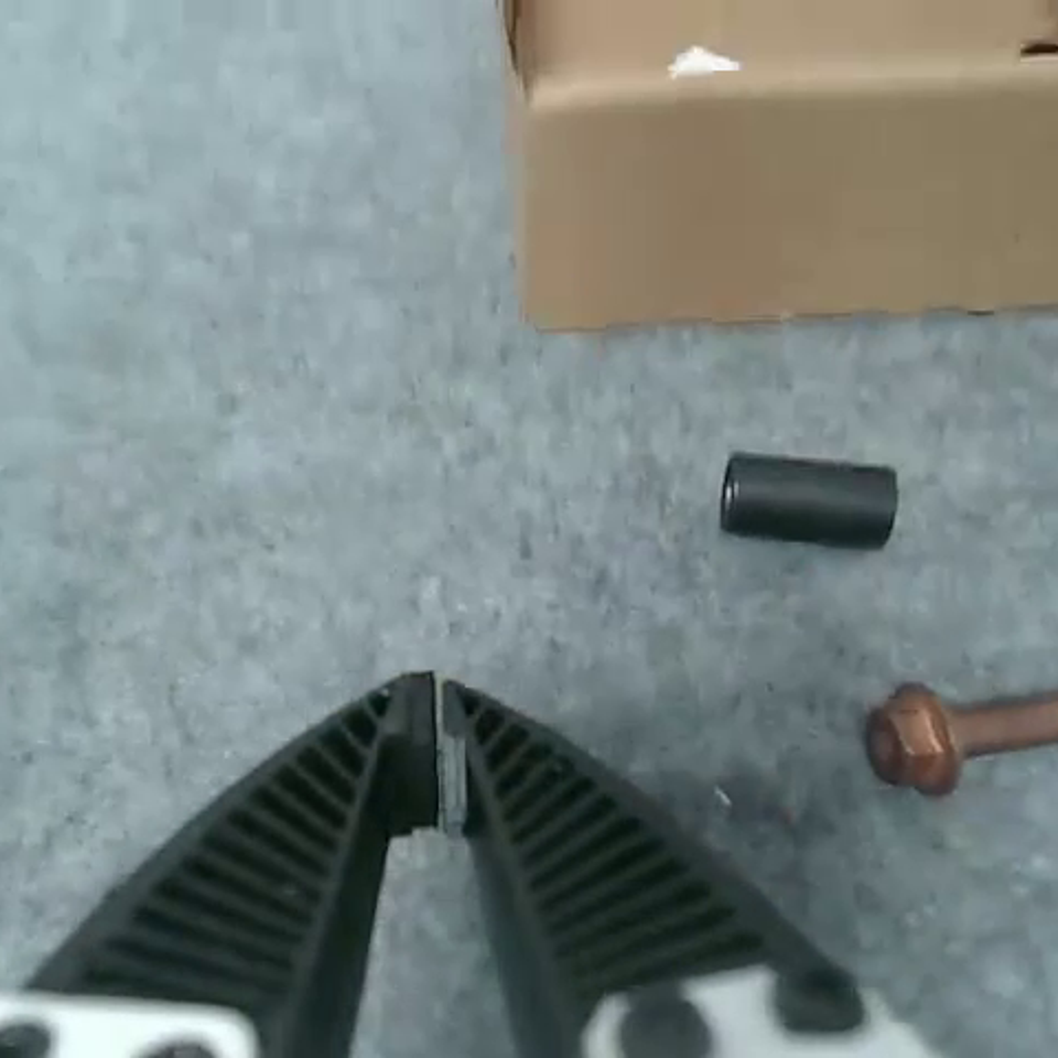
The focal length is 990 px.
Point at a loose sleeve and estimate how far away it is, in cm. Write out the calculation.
Location: (807, 499)
Endpoints: (720, 491), (896, 511)
Apparent size = √((896 - 720)² + (511 - 491)²) = 177 px
Real size ≈ 3.6 cm
Depth = focal length · real size / apparent size = 990 · 3.6 / 177 = 20.1 cm
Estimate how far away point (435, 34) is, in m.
0.35
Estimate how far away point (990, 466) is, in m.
0.23
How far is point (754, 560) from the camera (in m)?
0.22
